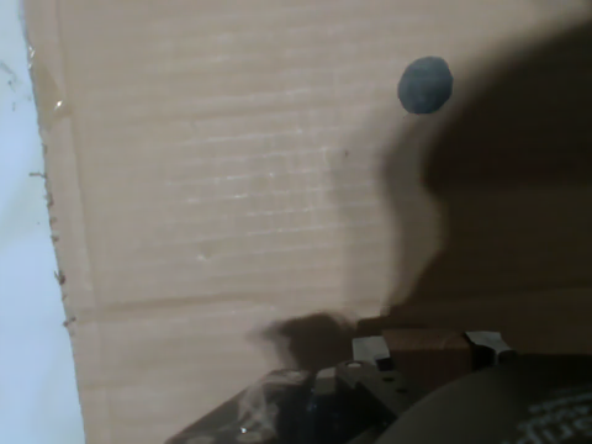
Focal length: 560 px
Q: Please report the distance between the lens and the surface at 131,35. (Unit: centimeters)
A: approximately 22.8 cm
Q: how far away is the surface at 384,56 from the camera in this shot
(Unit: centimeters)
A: approximately 22.2 cm
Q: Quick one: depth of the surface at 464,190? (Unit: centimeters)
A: approximately 22.4 cm
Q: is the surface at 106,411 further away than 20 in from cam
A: no
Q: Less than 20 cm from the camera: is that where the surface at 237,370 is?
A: no
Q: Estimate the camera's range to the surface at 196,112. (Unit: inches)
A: approximately 9.0 in
